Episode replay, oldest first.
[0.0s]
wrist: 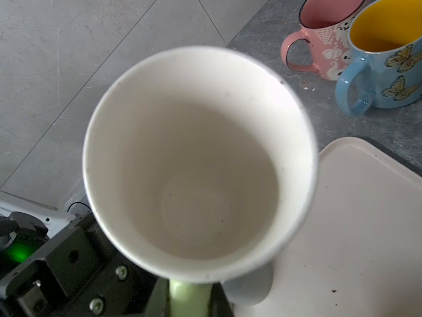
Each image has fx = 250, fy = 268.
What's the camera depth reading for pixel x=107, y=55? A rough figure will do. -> The camera's distance to pixel x=107, y=55 comes out to 59 cm.
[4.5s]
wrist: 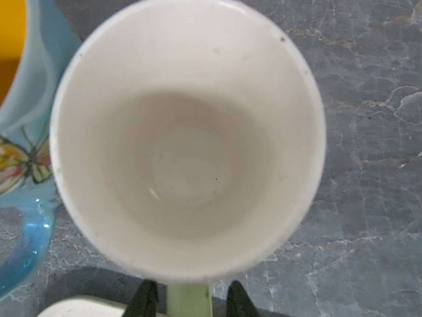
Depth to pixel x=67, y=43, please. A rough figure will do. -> The camera sees pixel x=67, y=43 at a depth of 8 cm.
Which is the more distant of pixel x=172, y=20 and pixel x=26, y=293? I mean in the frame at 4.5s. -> Comparing how far pixel x=172, y=20 and pixel x=26, y=293 are from the camera, the farther is pixel x=26, y=293.
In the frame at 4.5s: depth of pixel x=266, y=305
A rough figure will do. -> Pixel x=266, y=305 has a depth from the camera of 17 cm.
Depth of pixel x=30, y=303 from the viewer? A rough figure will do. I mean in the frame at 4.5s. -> Pixel x=30, y=303 is at a depth of 16 cm.
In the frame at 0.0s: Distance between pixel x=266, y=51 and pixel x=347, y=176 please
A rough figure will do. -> Measured point to point, pixel x=266, y=51 and pixel x=347, y=176 are 32 cm apart.
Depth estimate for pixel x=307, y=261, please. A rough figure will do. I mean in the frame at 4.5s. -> From the lens, pixel x=307, y=261 is about 17 cm away.
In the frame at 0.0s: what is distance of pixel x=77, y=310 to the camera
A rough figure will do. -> Looking through the camera, pixel x=77, y=310 is about 13 cm away.
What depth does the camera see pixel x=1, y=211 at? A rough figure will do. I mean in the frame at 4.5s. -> Judging by eye, pixel x=1, y=211 is 16 cm from the camera.
